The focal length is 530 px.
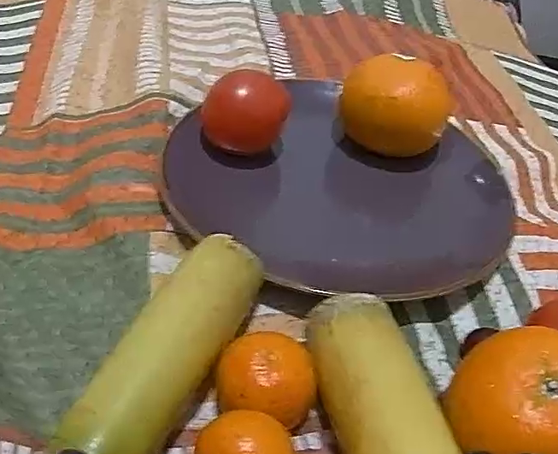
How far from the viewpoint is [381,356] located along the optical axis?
17.6 cm

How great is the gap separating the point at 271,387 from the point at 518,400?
83 millimetres

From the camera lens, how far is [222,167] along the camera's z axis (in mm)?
288

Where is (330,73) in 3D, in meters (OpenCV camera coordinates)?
(0.037, -0.115, 0.378)

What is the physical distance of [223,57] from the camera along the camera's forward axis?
0.38 m

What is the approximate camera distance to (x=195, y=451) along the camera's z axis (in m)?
0.15

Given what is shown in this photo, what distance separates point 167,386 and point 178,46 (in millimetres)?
291

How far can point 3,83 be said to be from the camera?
0.34m

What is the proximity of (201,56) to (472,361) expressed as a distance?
29.6cm

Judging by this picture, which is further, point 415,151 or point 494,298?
point 415,151

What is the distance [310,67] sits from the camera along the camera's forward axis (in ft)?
1.25

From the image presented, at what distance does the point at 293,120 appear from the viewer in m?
0.33

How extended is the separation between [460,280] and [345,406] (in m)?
0.09

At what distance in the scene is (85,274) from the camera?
0.22 meters

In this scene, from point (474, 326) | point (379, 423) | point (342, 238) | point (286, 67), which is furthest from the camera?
point (286, 67)

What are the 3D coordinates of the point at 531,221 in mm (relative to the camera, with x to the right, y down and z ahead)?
(153, -8, 296)

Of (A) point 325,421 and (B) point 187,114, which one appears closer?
(A) point 325,421

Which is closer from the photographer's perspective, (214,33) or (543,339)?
(543,339)

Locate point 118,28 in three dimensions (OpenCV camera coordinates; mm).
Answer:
(-124, -160, 381)

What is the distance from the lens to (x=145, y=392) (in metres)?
0.16

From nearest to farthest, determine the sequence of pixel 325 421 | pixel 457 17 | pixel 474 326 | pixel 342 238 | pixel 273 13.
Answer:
pixel 325 421, pixel 474 326, pixel 342 238, pixel 273 13, pixel 457 17

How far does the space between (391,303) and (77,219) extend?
6.21 inches

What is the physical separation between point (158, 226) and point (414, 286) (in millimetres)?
121
